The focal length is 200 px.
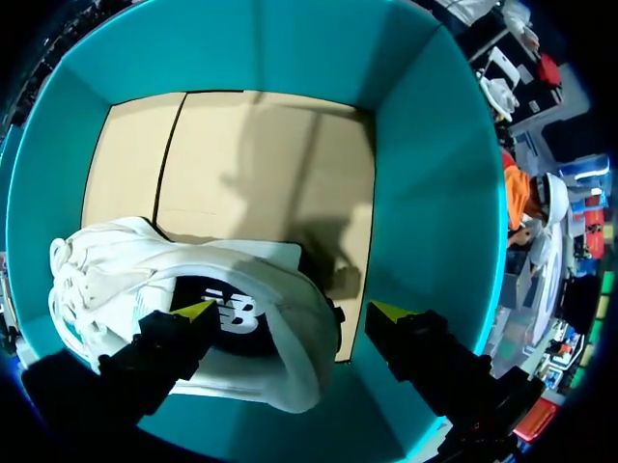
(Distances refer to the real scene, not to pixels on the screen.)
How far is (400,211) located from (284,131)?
12.6 cm

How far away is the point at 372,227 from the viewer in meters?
0.186

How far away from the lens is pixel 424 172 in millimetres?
113

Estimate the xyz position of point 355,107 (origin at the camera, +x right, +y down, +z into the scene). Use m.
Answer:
(0.059, -0.131, 0.186)

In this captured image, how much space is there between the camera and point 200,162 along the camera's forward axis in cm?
17.0

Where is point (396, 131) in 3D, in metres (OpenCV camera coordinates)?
(0.082, -0.084, 0.147)

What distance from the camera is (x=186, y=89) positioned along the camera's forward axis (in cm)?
16.0

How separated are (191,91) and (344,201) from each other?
0.680 feet

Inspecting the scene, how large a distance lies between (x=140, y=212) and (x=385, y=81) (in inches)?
10.50

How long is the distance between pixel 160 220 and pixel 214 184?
2.62 inches

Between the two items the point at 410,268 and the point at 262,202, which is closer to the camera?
the point at 410,268

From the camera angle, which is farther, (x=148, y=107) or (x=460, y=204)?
(x=148, y=107)

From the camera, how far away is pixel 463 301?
70 millimetres

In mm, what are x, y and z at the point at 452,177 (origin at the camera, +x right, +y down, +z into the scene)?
(83, -29, 87)

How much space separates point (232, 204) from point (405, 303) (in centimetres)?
16.0

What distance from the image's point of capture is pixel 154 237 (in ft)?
0.454

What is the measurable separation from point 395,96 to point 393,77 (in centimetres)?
1.9

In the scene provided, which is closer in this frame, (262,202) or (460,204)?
(460,204)

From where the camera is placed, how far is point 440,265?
9.3 cm

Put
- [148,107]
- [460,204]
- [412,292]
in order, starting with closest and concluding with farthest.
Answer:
[460,204]
[412,292]
[148,107]

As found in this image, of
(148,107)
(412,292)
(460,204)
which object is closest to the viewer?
(460,204)

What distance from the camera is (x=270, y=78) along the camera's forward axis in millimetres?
154

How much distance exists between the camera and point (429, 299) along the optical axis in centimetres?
9.7
